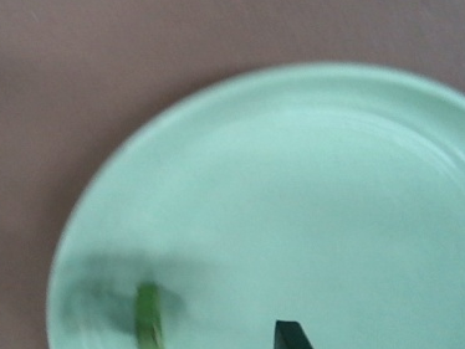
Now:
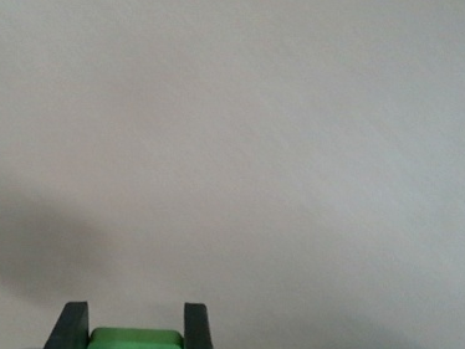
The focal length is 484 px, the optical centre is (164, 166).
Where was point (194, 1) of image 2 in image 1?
out of view
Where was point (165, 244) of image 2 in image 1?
out of view
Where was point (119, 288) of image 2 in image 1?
out of view
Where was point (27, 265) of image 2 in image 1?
out of view
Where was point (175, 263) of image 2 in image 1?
out of view
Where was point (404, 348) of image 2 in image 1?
out of view
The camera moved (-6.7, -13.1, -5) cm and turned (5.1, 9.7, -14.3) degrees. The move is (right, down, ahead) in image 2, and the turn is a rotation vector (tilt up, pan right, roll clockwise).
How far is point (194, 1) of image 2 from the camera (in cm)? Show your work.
Match in image 1: out of view, so can't triangulate
Depth ≈ 20.5 cm
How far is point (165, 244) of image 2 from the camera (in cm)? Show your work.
Match in image 1: out of view, so can't triangulate
Depth ≈ 22.0 cm
